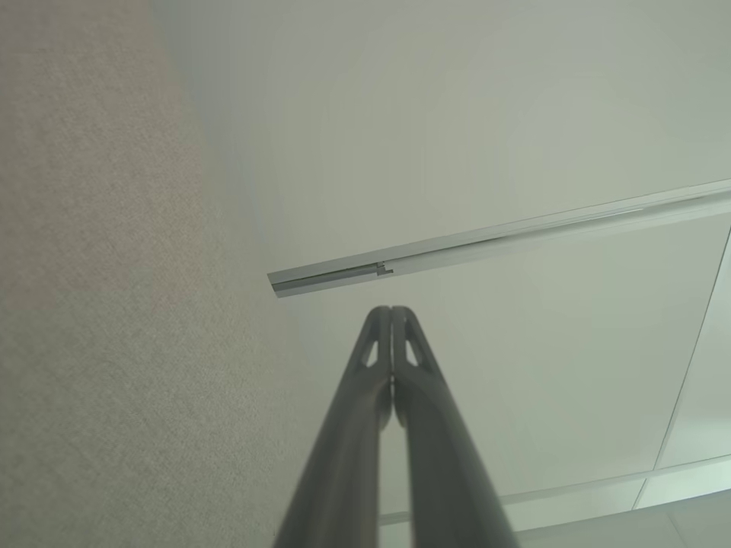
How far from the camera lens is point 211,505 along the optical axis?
0.794 ft

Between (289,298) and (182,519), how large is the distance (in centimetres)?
61.7

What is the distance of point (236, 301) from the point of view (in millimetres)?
339

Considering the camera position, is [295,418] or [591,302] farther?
[591,302]

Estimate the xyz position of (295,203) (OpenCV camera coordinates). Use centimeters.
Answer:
(-12.8, -13.0, 70.8)

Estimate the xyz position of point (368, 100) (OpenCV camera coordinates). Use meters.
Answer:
(0.005, -0.286, 0.622)

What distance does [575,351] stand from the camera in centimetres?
89.6

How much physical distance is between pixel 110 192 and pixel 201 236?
3.43 inches

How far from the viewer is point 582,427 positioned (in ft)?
3.382

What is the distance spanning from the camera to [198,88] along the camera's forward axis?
23.95 inches

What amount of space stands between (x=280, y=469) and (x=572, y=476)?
1.213m

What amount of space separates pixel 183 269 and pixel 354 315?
0.587 metres

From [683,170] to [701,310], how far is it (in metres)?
0.402

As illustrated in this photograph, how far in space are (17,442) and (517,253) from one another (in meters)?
0.787

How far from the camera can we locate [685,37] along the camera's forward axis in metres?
0.569

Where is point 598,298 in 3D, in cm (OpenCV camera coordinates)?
(54.6, 5.7, 82.6)

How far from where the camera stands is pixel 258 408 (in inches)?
13.08

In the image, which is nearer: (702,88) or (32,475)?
(32,475)

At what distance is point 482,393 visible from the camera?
963 mm

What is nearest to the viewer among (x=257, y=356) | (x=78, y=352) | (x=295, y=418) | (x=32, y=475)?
(x=32, y=475)

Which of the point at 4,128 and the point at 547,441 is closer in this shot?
the point at 4,128

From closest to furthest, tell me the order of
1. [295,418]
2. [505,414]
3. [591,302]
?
1. [295,418]
2. [591,302]
3. [505,414]

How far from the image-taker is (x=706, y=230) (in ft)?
2.450
